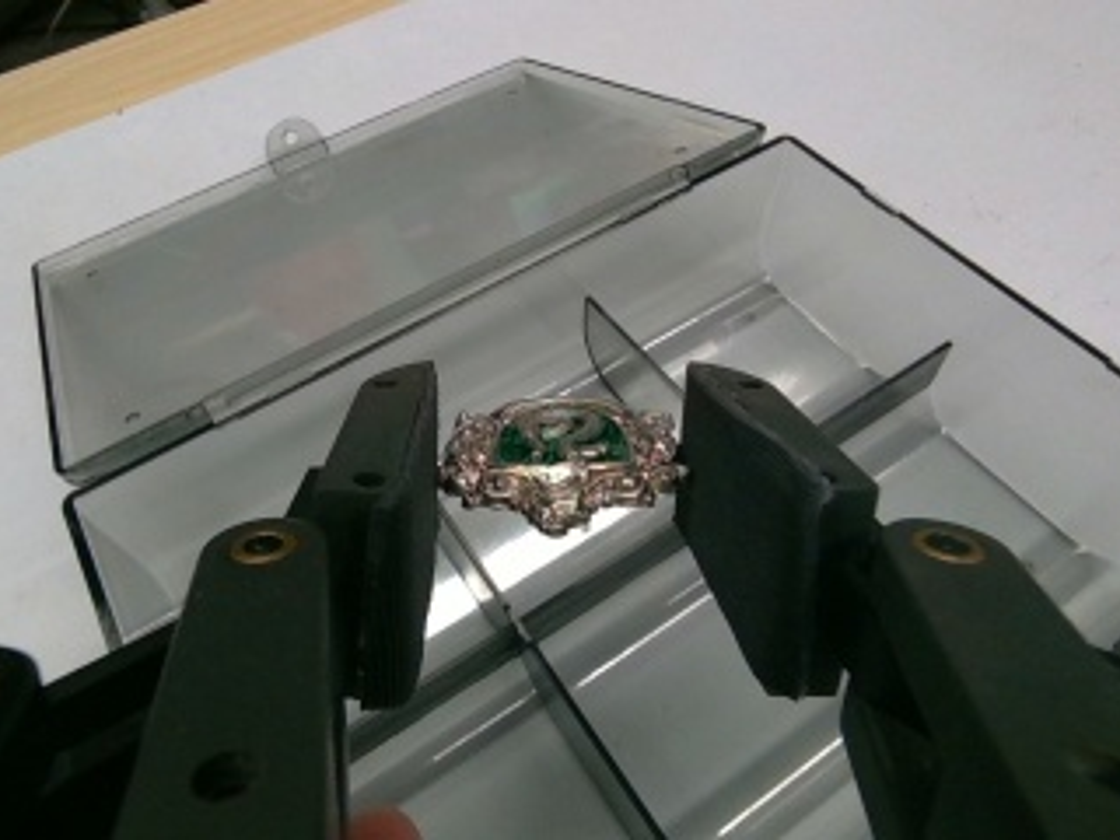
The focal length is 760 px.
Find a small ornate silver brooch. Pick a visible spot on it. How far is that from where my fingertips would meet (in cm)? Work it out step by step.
Where the fingertips would meet: at (576, 463), depth ≈ 11.2 cm
Small ornate silver brooch: at (551, 460), depth ≈ 9.5 cm
Ahead = object depth − fingertip depth = 9.5 − 11.2 = -1.7 cm
Right of the fingertips ≈ -0.5 cm
Down from the fingertips ≈ -0.1 cm
Total distance = √(ahead² + right² + down²) = √((-1.7)² + (-0.5)² + (-0.1)²) = 1.8 cm
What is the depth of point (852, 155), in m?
0.245
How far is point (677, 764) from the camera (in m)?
0.148
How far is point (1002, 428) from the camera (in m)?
0.171
